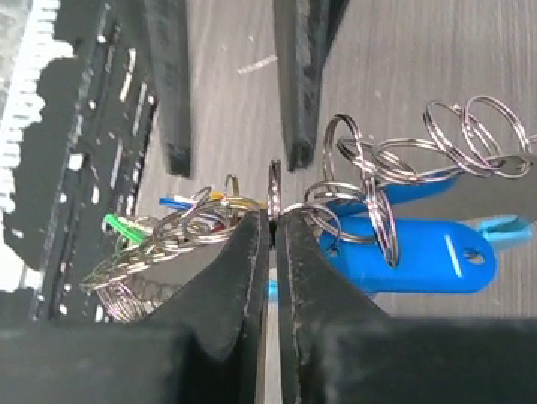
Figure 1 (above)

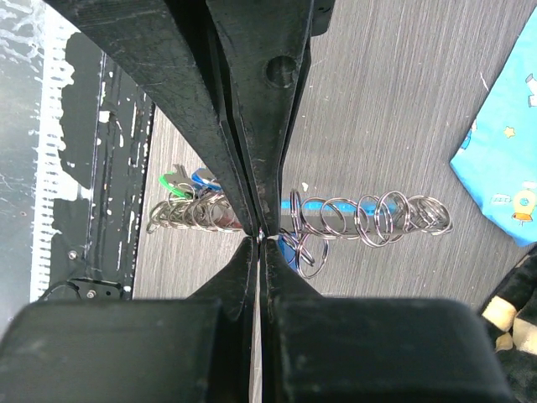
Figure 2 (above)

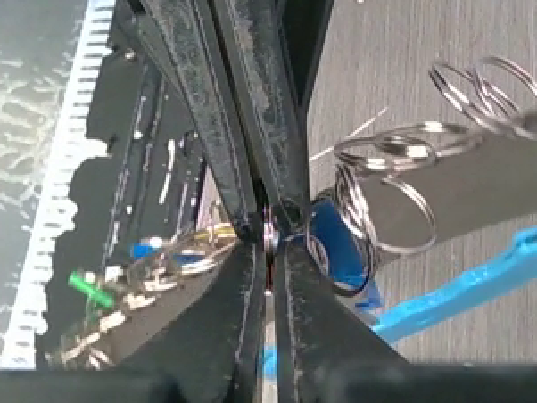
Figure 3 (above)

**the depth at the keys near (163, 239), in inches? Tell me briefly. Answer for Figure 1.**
6.5 in or so.

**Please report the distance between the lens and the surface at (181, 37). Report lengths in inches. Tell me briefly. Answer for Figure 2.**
Approximately 2.7 in.

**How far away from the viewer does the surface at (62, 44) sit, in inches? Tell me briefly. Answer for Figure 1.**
Estimated at 19.5 in.

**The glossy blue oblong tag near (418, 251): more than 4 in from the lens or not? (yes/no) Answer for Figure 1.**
Yes.

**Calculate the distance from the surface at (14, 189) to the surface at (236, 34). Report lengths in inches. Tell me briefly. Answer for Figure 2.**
Straight line: 17.5 in.

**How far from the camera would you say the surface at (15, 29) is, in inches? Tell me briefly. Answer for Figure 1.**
Estimated at 19.9 in.

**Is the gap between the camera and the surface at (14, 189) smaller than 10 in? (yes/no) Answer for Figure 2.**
No.

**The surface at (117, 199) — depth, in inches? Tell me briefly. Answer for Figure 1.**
Somewhere near 18.1 in.

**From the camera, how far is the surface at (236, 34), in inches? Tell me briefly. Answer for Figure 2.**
It's roughly 2.8 in from the lens.

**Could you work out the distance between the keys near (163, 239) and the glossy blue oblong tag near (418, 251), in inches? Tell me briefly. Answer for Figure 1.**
approx 2.7 in

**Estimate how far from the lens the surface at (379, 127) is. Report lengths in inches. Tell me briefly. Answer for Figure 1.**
Around 17.2 in.

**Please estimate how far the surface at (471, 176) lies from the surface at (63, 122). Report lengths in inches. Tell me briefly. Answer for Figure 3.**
I get 17.4 in.

